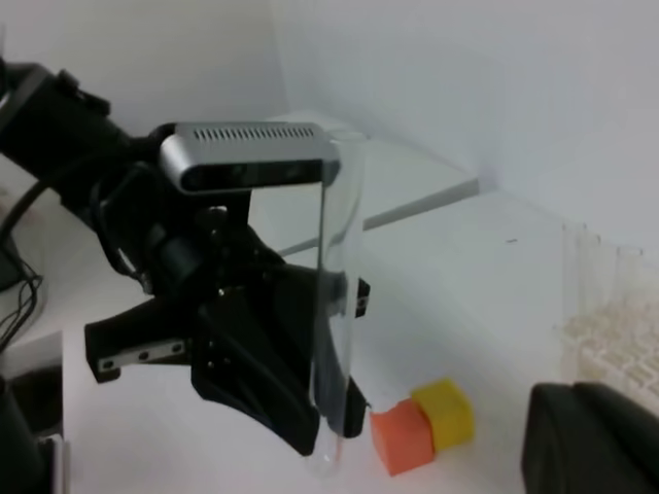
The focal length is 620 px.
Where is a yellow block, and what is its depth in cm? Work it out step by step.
Pixel: (445, 413)
Edge pixels: (433, 382), (461, 444)
Apparent size = √((461 − 433)² + (444 − 382)²) = 68 px
True size ≈ 5.1 cm
Depth = focal length × true size ÷ apparent size = 620 × 5.1 ÷ 68 = 46.5 cm
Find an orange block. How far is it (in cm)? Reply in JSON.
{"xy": [401, 437], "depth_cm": 45.8}
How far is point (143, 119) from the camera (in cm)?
147.7
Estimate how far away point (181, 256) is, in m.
0.304
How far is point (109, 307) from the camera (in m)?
0.780
